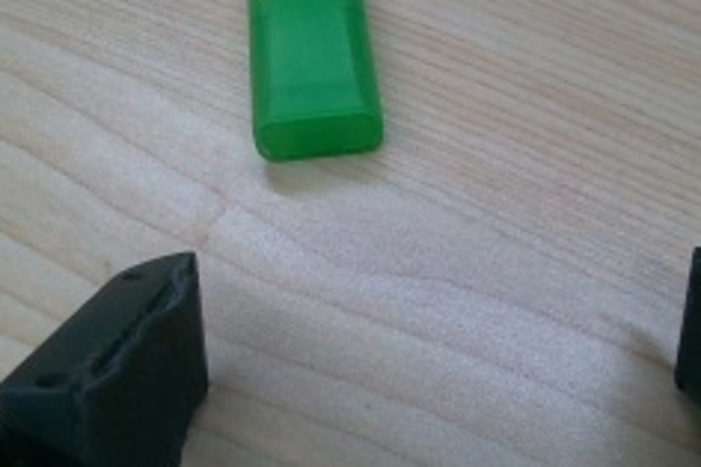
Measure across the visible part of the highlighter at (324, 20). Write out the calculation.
Real size ≈ 2.3 cm
Opposite edges: (251, 23), (367, 19)
Size in pixels = √((367 - 251)² + (23 - 19)²) = 116 px
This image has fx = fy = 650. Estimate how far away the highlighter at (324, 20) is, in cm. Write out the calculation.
Depth = focal length · real size / size in pixels = 650 · 2.3 / 116 = 12.9 cm
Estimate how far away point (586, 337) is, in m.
0.111
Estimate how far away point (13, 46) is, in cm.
14.2
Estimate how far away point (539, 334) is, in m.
0.111
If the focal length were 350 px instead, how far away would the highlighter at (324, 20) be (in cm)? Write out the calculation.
Depth = focal length · real size / size in pixels = 350 · 2.3 / 116 = 6.9 cm
